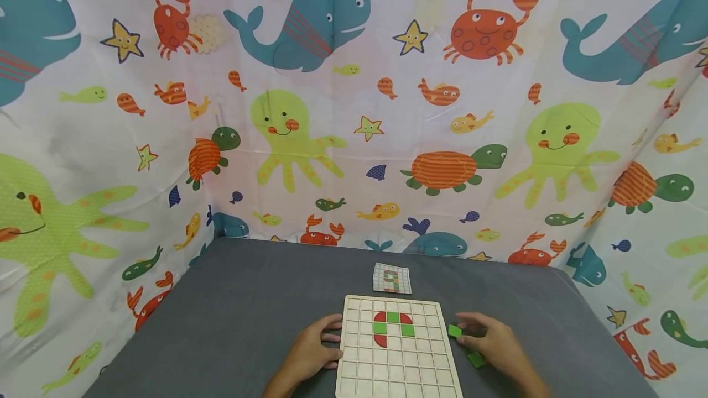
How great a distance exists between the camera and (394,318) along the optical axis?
0.59 metres

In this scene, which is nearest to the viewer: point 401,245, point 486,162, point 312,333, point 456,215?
point 312,333

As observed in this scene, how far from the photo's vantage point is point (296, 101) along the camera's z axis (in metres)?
0.58

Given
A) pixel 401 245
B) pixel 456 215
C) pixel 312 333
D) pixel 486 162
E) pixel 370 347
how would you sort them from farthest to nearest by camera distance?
pixel 401 245
pixel 456 215
pixel 486 162
pixel 370 347
pixel 312 333

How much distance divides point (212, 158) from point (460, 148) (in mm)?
619

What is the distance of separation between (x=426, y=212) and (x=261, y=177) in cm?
44.4

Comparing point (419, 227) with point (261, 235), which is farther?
point (261, 235)

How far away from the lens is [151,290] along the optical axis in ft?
1.92

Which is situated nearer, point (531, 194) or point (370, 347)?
point (370, 347)

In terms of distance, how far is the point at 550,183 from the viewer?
0.63 metres

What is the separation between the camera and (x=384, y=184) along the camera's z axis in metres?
0.68

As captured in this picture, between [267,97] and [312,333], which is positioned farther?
[267,97]

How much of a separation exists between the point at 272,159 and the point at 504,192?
0.58 metres

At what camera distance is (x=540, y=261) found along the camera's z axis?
0.76m

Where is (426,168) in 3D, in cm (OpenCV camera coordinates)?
(17.8, -8.3, 64.2)

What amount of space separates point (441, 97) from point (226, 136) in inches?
19.80

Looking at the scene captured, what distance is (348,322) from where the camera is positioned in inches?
22.99

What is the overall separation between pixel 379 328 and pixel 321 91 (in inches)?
22.56

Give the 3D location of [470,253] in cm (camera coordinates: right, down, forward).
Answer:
(33.6, 17.1, 76.1)

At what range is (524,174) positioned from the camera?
0.62m

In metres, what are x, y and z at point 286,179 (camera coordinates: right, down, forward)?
(-0.172, -0.056, 0.697)

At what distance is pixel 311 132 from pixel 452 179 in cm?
35.5

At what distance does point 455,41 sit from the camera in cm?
49.4
